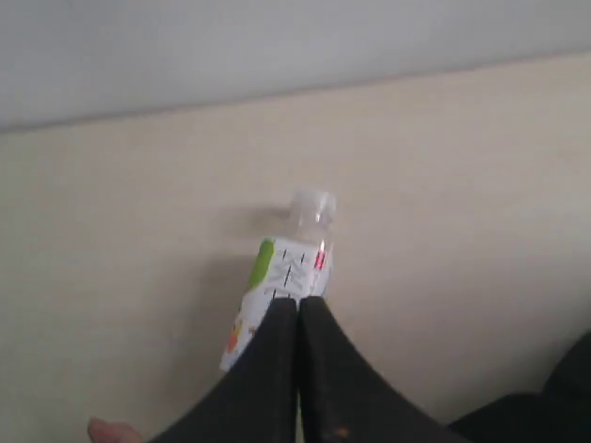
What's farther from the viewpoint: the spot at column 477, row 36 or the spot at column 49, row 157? The spot at column 49, row 157
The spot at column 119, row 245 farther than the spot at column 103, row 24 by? Approx. 7.8 cm
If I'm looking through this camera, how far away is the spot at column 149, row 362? Approx. 42.7 cm
